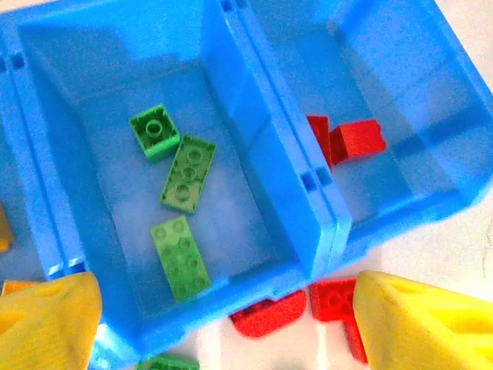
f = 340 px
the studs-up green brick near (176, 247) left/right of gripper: left
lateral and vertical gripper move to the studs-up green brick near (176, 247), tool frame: 1.6in left; 4.2in down
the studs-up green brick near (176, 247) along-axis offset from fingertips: 5.8in
